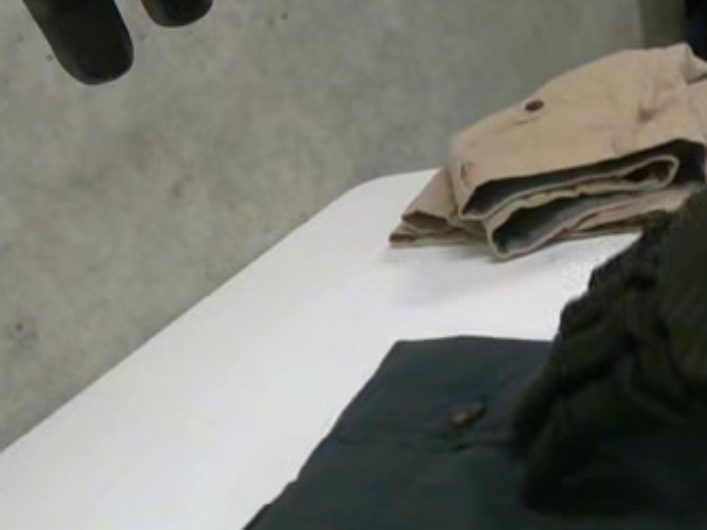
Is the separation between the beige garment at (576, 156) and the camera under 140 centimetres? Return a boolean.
True
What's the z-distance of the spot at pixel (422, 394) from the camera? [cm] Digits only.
40.9
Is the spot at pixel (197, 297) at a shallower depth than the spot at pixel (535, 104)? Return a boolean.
False
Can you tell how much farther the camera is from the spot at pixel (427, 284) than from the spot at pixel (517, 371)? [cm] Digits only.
26.2
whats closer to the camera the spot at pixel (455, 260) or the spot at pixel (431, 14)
spot at pixel (455, 260)
